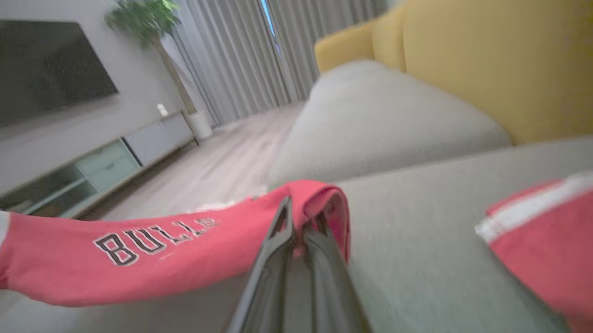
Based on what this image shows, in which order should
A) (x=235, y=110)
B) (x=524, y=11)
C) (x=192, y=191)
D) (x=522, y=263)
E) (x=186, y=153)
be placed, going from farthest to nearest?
(x=235, y=110)
(x=186, y=153)
(x=192, y=191)
(x=524, y=11)
(x=522, y=263)

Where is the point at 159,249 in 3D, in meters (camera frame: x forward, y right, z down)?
(0.229, -0.139, 0.065)

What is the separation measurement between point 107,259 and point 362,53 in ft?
8.823

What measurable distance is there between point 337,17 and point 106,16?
269.7cm

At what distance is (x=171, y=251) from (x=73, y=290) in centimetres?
7.8

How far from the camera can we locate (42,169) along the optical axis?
1662 mm

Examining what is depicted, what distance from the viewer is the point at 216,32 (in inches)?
127.58

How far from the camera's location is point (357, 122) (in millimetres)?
616

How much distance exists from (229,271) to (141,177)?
2869 millimetres

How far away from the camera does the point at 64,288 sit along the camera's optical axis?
0.181m

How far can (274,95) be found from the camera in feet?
11.738

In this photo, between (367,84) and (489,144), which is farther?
(367,84)

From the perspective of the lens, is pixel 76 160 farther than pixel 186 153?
No

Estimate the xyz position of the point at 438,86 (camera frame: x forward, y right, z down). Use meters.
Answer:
(0.827, 0.522, -0.363)

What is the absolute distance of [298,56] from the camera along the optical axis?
3248 millimetres

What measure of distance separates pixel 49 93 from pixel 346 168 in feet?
8.291

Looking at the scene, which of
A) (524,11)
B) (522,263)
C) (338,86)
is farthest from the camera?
(338,86)

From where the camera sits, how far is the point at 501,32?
445mm

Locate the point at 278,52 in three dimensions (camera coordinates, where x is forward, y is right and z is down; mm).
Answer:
(3264, -266, -1907)

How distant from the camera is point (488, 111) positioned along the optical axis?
1.760 ft

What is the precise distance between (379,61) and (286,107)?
1.578m

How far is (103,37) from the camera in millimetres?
2297

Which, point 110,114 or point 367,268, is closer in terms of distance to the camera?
point 367,268
